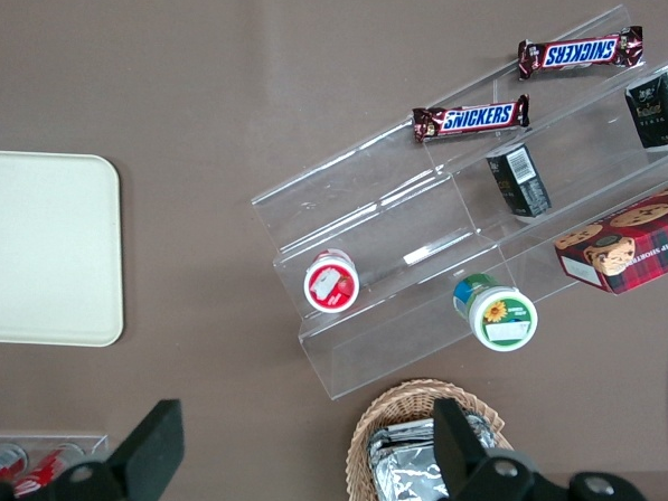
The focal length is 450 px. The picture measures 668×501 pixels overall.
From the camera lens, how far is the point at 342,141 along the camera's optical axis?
0.553 meters

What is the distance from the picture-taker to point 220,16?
0.537m

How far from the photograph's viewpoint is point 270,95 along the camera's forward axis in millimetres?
550

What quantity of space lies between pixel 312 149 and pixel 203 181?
0.146m

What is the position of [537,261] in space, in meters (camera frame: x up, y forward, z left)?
(-0.011, 0.470, -0.216)

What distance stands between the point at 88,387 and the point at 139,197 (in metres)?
0.279

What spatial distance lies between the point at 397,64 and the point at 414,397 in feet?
1.403

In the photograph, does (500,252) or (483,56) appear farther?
(483,56)

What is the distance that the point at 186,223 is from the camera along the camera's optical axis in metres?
0.579

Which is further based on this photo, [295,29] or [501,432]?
[501,432]

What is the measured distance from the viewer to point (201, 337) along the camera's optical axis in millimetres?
605

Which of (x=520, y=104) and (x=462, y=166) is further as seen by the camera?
(x=462, y=166)

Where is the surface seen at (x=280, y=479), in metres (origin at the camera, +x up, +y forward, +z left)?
(-0.327, 0.637, 0.076)

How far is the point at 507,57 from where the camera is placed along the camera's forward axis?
533mm

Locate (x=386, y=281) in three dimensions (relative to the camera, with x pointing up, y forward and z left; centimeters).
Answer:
(-4.0, 57.3, -6.8)

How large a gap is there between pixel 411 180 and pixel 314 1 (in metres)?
0.241

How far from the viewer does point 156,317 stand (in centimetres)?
60.2

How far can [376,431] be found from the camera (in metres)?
0.584

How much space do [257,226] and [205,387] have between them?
0.781ft

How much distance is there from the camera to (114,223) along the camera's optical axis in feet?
1.909

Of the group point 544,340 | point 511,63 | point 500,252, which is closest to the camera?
point 500,252

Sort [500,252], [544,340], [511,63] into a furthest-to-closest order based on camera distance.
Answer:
[544,340], [511,63], [500,252]

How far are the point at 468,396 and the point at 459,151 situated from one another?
31.3 centimetres
